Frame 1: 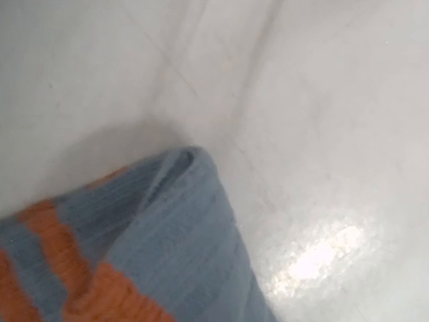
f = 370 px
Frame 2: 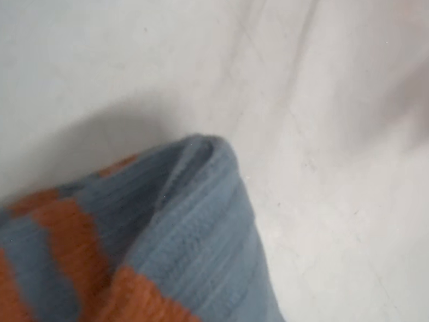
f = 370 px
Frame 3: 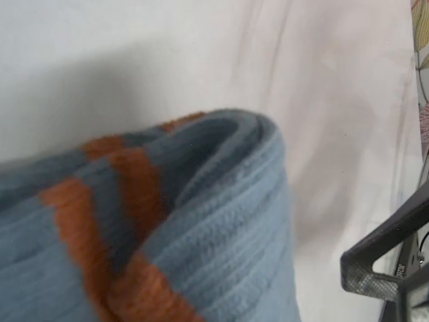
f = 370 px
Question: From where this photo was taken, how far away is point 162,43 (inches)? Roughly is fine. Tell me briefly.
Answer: The range from the camera to point 162,43 is 4 in.

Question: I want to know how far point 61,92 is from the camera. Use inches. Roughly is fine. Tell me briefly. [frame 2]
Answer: Point 61,92 sits 3 in from the camera.

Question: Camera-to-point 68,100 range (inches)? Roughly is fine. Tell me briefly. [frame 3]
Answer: The depth of point 68,100 is 3 in.

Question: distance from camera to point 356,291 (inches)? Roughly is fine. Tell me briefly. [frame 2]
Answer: The estimated depth of point 356,291 from the camera is 5 in.

